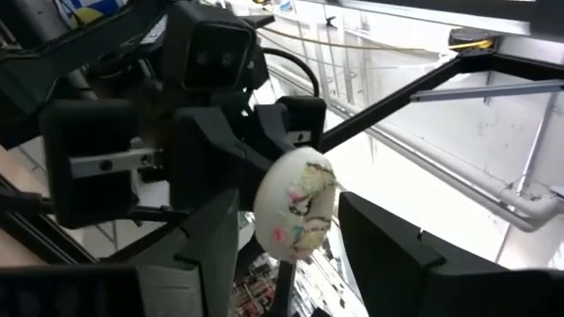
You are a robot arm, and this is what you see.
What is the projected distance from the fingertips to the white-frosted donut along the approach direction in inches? Approx. 1.0 inches.
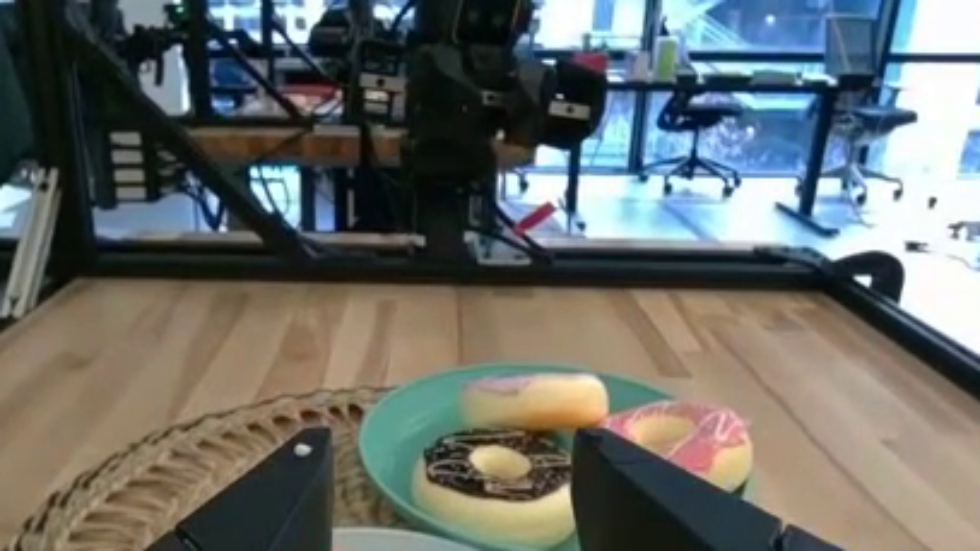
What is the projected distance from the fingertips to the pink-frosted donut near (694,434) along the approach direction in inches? Approx. 9.6 inches.
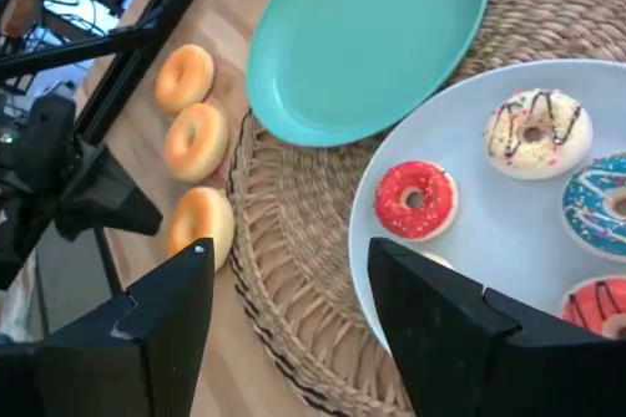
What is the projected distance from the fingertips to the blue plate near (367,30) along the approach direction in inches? Approx. 10.0 inches.
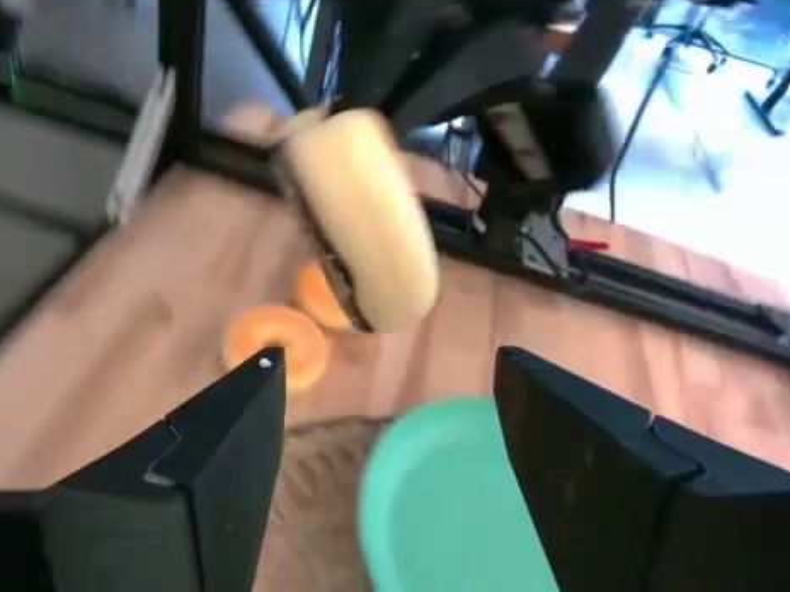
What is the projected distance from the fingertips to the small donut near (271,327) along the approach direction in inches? Approx. 13.0 inches.
